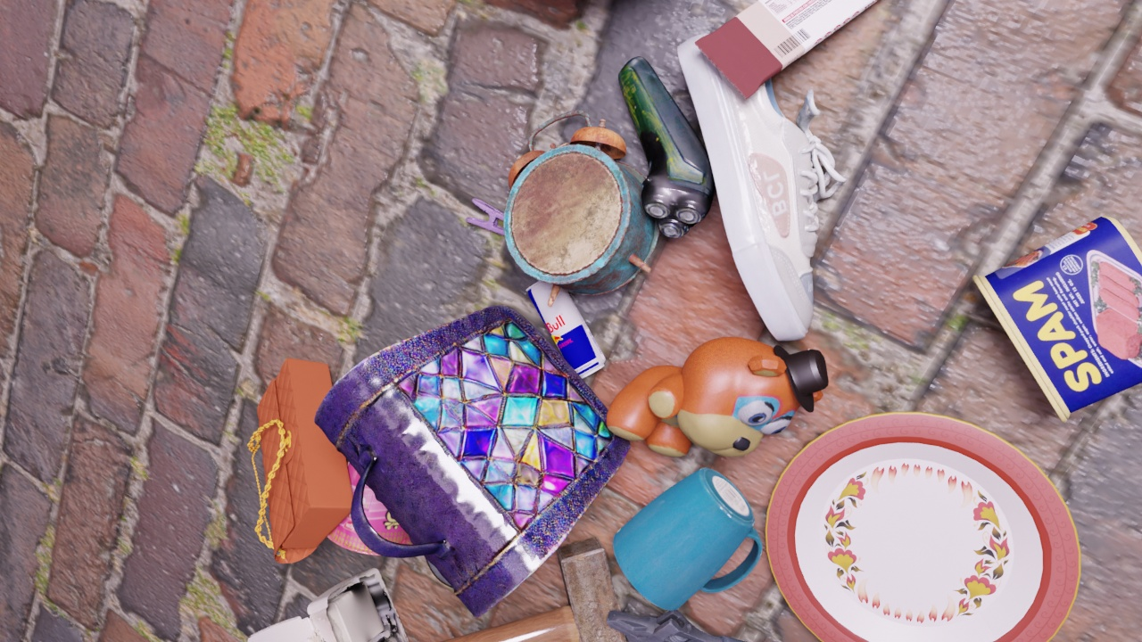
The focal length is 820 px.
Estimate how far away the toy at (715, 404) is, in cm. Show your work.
Edge pixels: (615, 397), (822, 396)
Physical span ~ 16.6 cm
Span in the image = sqrt((822 - 615)**2 + (397 - 396)**2) = 207 px
Distance from the camera = focal length * physical span / span in the image = 820 * 16.6 / 207 = 65.8 cm
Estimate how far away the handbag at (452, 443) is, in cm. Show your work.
Edge pixels: (365, 358), (538, 568)
Physical span ~ 22.5 cm
Span in the image = sqrt((538 - 365)**2 + (568 - 358)**2) = 272 px
Distance from the camera = focal length * physical span / span in the image = 820 * 22.5 / 272 = 67.8 cm
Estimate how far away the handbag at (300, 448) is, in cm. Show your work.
Edge pixels: (288, 358), (305, 558)
Physical span ~ 20.1 cm
Span in the image = sqrt((305 - 288)**2 + (558 - 358)**2) = 201 px
Distance from the camera = focal length * physical span / span in the image = 820 * 20.1 / 201 = 82.0 cm
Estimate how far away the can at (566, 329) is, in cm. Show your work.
Edge pixels: (539, 281), (593, 373)
Physical span ~ 9.5 cm
Span in the image = sqrt((593 - 539)**2 + (373 - 281)**2) = 107 px
Distance from the camera = focal length * physical span / span in the image = 820 * 9.5 / 107 = 72.8 cm
